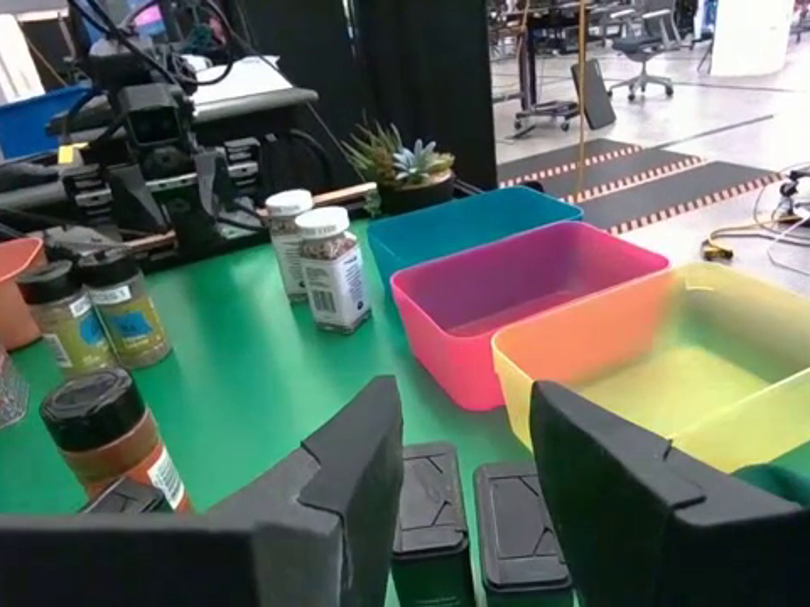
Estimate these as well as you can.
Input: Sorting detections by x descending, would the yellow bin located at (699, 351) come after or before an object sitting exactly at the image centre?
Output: before
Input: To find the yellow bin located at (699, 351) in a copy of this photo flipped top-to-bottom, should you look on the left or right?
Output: right
